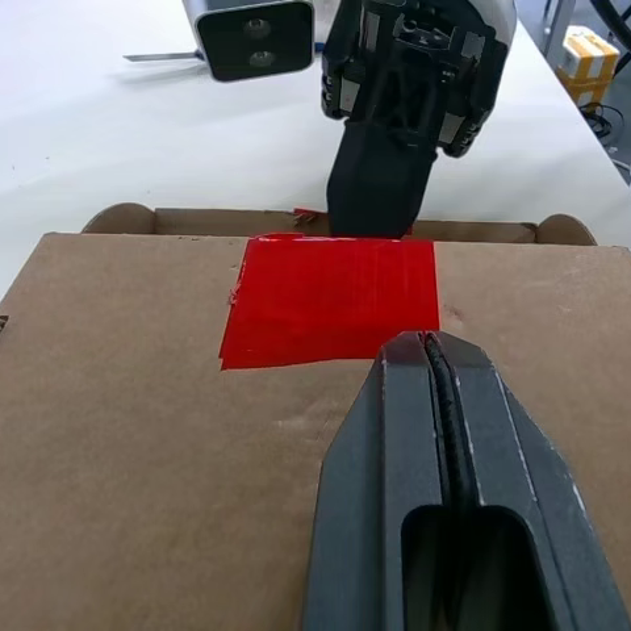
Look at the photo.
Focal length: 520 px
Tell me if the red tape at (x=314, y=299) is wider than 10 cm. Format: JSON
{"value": false}
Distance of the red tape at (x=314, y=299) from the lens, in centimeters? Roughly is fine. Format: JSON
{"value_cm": 11}
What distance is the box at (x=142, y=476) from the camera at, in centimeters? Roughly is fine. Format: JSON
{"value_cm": 9}
